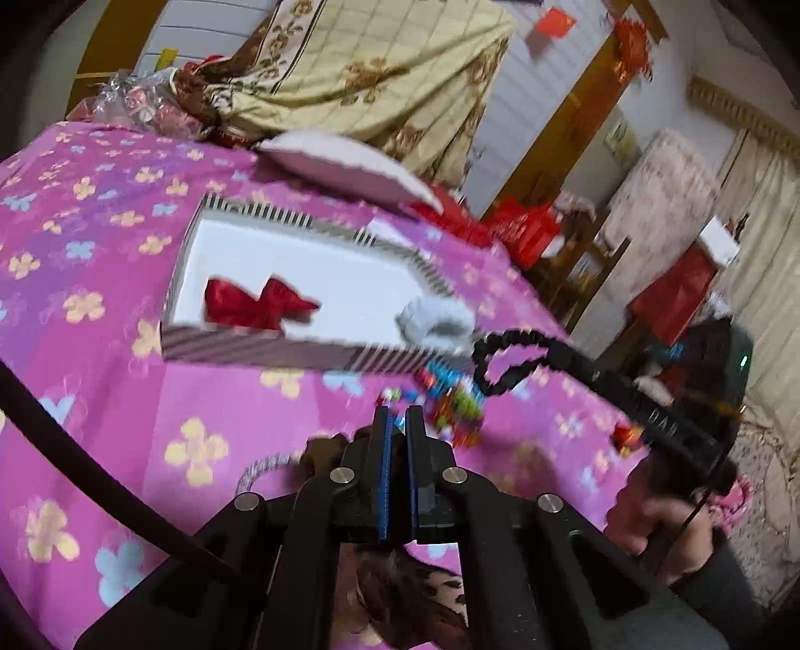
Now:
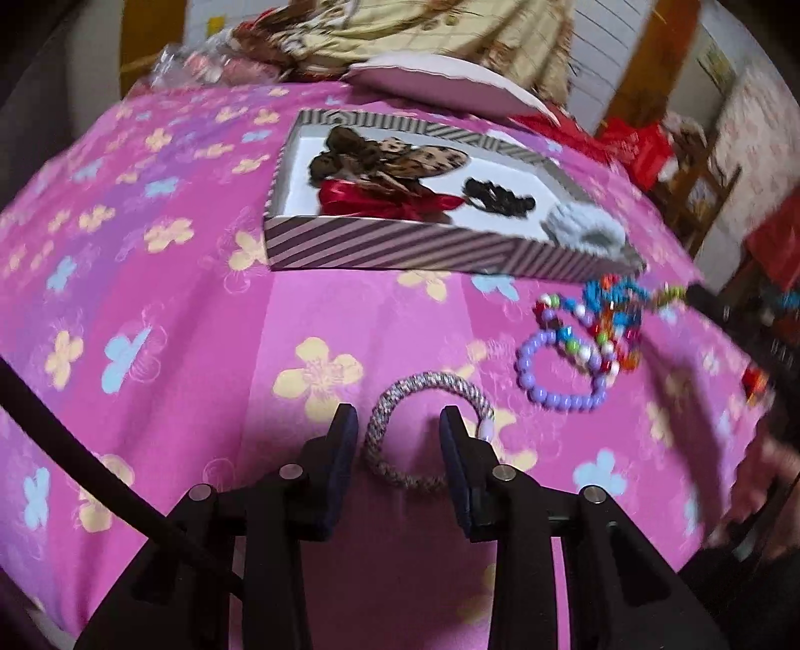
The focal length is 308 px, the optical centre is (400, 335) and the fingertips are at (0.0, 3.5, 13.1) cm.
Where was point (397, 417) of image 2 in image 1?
[257, 487]
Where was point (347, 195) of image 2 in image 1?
[227, 302]
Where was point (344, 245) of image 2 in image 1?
[220, 348]
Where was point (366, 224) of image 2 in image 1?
[237, 334]
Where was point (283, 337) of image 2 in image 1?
[172, 416]
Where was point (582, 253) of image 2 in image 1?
[422, 351]
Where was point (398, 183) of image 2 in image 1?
[269, 291]
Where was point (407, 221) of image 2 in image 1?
[269, 331]
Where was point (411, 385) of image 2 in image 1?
[267, 464]
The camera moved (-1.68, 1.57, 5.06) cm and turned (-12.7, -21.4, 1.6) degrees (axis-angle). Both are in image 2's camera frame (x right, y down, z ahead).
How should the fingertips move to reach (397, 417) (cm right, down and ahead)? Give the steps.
Same point in image 1: (257, 487)
Lens distortion: too large to triangulate
Estimated depth ~ 13.3 cm
Right of the camera ~ -0.1 cm
Down from the camera ~ 3.7 cm
Offset = (right, down, depth) - fingertips = (-0.1, 3.7, 13.3) - (0.0, 3.5, 13.1) = (-0.1, 0.2, 0.2) cm
Between the fingers? yes
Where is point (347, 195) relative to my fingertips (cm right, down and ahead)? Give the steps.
Same point in image 1: (227, 302)
Lens distortion: too large to triangulate
Estimated depth ~ 17.7 cm
Right of the camera ~ -3.3 cm
Down from the camera ~ -8.7 cm
Offset = (right, down, depth) - fingertips = (-3.3, -8.7, 17.7) - (0.0, 3.5, 13.1) = (-3.3, -12.2, 4.6) cm
Between the fingers? no
